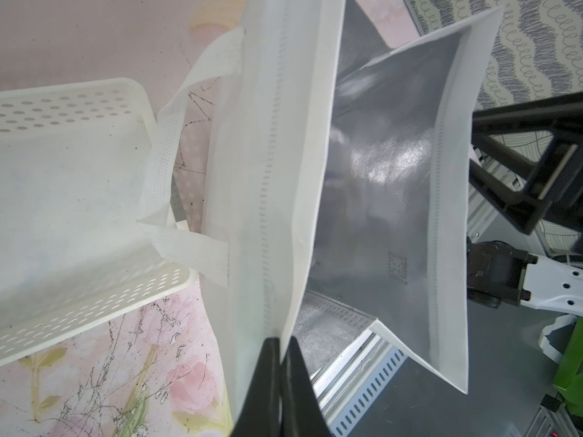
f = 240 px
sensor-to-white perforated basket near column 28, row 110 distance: 228 mm
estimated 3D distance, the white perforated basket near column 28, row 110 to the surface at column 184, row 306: 265 mm
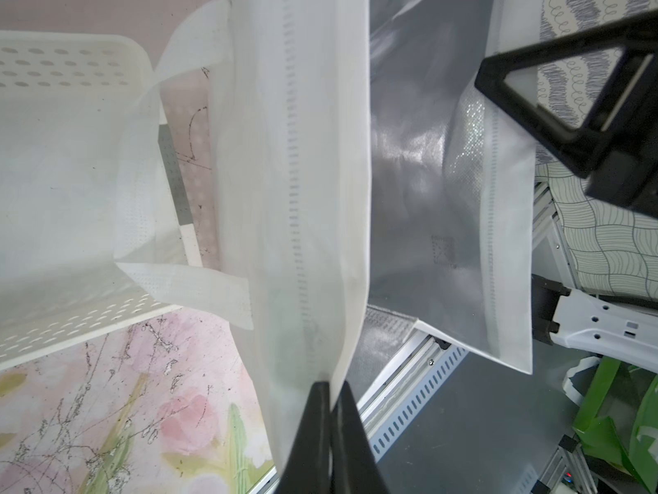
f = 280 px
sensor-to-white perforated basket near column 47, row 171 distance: 263 mm
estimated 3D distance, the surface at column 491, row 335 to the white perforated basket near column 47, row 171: 417 mm
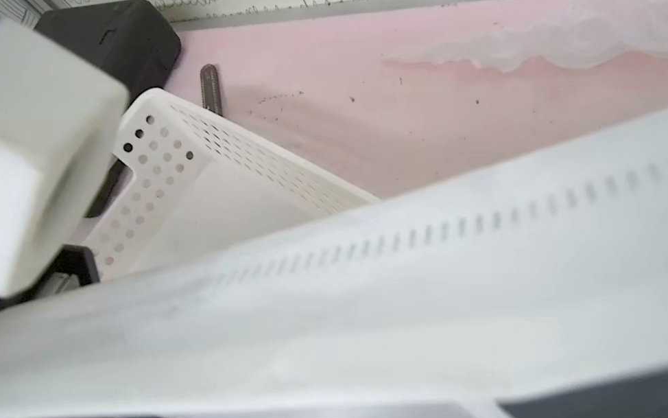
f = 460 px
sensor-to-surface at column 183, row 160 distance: 473 mm
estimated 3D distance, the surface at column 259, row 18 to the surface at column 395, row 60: 219 mm
